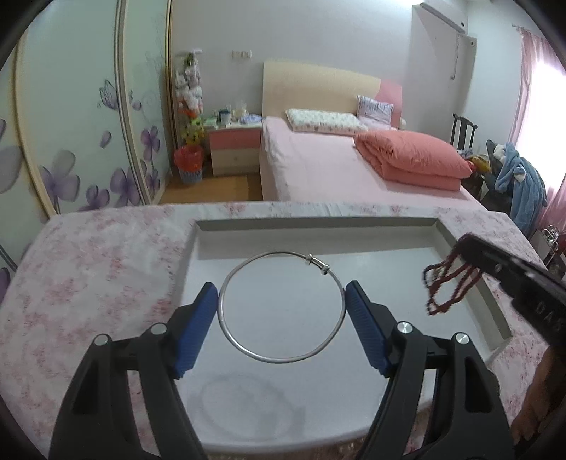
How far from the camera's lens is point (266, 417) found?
11.4 cm

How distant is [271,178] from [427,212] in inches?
37.10

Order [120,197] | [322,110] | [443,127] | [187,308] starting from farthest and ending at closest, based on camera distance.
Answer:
[443,127], [322,110], [120,197], [187,308]

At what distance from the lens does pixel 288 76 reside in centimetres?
161.7

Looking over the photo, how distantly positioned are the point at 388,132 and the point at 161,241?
52.73 inches

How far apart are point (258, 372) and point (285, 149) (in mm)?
1302

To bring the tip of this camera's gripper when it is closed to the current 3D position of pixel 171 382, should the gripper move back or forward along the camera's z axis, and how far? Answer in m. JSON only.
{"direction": "back", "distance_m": 0.082}

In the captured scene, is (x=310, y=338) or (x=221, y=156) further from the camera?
(x=221, y=156)

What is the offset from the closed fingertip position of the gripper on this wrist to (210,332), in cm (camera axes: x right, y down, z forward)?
(-6.1, 5.2, 3.3)

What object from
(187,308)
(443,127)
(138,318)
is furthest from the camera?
(443,127)

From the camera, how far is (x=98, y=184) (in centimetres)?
80.4

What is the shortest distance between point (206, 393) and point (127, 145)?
1479mm

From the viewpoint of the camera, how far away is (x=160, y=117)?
4.853 feet

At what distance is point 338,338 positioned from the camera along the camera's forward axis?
0.546ft

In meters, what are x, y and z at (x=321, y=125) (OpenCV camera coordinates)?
(0.306, -0.828, 1.550)

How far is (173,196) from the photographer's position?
1.634 metres

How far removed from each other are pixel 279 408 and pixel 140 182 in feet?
5.171

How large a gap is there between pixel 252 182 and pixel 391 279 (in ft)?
5.629

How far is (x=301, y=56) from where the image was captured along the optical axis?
5.026 feet

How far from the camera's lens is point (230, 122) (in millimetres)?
1672

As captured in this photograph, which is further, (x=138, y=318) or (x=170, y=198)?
(x=170, y=198)

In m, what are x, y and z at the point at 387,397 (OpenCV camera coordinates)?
(0.030, 0.048, 0.043)

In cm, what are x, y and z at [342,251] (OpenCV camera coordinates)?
(7.0, 2.4, 24.5)

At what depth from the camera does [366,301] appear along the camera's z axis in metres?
0.091

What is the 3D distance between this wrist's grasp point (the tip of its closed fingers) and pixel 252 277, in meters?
0.087

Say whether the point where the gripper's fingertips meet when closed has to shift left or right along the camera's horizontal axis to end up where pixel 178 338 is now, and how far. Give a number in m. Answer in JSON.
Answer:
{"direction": "left", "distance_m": 0.039}
